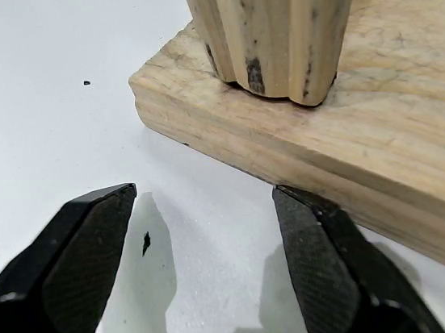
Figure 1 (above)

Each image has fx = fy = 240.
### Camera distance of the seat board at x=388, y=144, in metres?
0.078

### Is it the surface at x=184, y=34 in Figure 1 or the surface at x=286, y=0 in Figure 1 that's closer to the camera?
surface at x=286, y=0 in Figure 1

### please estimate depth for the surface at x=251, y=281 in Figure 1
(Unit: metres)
0.093

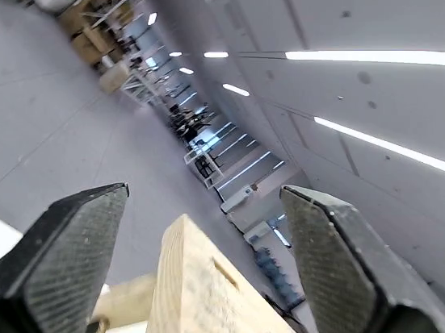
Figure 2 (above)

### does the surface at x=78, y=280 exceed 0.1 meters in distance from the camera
No.

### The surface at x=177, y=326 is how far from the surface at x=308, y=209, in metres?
0.062

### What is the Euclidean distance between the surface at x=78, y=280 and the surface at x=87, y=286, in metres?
0.007

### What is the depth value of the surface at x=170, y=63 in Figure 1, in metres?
0.110

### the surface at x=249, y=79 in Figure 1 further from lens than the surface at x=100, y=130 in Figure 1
No.

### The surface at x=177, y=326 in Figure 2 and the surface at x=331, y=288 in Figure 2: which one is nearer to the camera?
surface at x=331, y=288 in Figure 2

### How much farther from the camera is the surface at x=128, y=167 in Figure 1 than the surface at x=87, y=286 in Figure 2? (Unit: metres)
0.056

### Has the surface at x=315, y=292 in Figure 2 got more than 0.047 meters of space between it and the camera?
Yes.

